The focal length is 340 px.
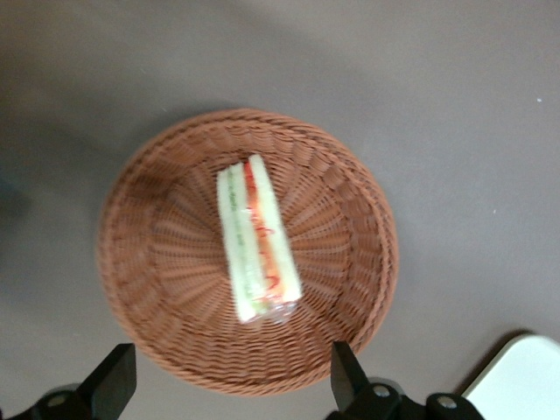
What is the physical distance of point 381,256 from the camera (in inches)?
12.98

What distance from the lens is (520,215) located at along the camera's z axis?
371 millimetres

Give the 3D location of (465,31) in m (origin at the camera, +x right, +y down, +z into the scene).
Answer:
(0.179, -0.180, 0.330)

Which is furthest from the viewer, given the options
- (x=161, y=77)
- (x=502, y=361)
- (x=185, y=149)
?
(x=502, y=361)

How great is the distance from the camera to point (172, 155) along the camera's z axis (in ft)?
1.05

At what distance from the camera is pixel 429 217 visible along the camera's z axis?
0.37 m

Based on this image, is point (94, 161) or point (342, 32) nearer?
point (342, 32)

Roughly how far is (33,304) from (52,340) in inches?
2.01

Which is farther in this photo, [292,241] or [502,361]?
[502,361]

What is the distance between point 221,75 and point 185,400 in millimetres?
390

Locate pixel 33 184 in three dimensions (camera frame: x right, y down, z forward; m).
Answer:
(-0.271, -0.033, 0.367)

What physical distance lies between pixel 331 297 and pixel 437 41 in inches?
11.27

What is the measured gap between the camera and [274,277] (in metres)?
0.26

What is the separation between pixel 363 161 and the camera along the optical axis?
359 mm

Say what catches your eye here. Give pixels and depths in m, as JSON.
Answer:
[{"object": "sandwich", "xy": [258, 237], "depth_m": 0.281}, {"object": "basket", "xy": [166, 288], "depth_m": 0.380}]

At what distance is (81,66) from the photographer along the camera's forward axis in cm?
34.1

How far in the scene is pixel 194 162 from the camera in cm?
34.4

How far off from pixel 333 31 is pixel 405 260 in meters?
0.25
